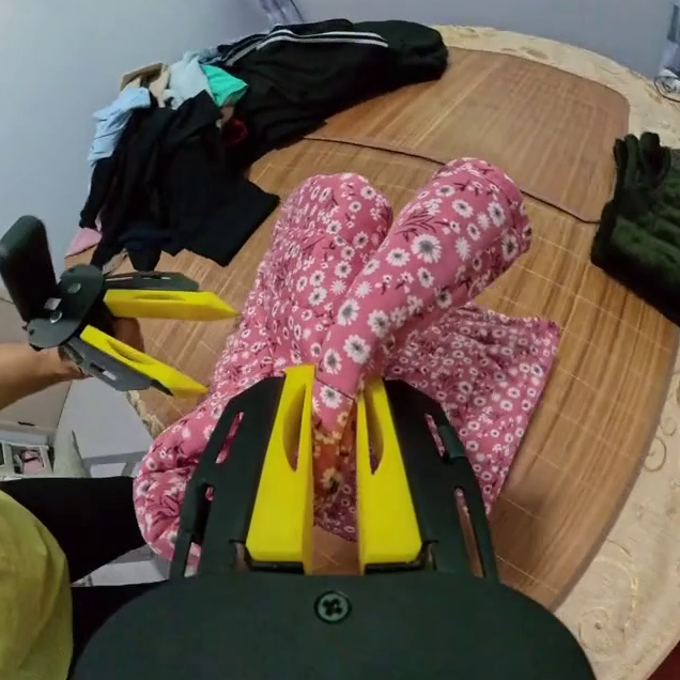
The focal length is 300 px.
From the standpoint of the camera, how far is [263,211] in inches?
22.02

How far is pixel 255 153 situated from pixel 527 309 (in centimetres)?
67.7

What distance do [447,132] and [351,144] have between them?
0.632 ft

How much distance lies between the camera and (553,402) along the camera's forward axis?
0.986 ft

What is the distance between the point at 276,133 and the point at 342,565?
82.3cm

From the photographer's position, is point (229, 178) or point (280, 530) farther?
point (229, 178)

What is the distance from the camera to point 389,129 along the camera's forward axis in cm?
53.7

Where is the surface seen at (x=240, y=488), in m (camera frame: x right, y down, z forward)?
(-0.026, 0.037, 0.068)

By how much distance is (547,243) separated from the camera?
36.4 cm

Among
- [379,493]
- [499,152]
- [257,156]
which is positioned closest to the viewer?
[379,493]

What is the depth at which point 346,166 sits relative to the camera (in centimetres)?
53.6

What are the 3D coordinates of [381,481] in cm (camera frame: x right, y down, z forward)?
(1.1, 3.6, 7.1)

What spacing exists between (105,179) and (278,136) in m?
0.44

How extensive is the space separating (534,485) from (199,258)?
706 mm

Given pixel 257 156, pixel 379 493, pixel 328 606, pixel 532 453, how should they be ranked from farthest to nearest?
pixel 257 156 > pixel 532 453 > pixel 379 493 > pixel 328 606

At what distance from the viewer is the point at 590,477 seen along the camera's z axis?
251mm

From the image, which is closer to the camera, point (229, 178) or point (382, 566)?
point (382, 566)

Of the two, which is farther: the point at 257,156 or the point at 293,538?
the point at 257,156

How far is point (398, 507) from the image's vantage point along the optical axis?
0.212ft

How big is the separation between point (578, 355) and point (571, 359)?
0.01m

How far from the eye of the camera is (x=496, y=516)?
27.6 cm

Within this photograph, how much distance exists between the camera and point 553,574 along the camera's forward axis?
0.22 metres

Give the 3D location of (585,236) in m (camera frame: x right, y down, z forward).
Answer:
(0.359, -0.165, 0.347)
